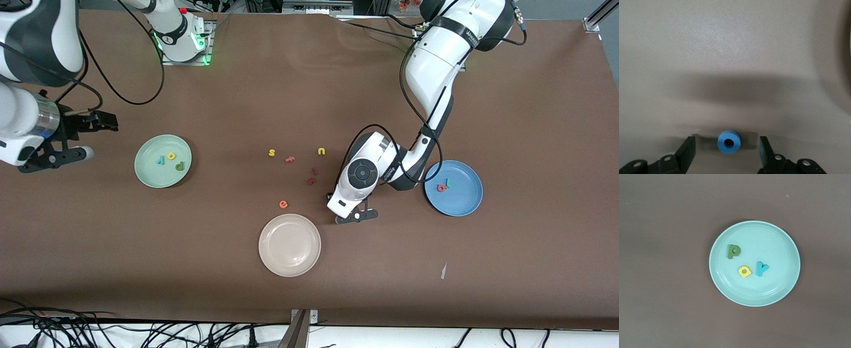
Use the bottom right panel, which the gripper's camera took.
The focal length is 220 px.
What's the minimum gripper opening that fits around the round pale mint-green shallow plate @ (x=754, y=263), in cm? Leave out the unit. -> 19.9
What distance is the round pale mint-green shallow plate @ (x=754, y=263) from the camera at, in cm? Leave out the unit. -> 50.2
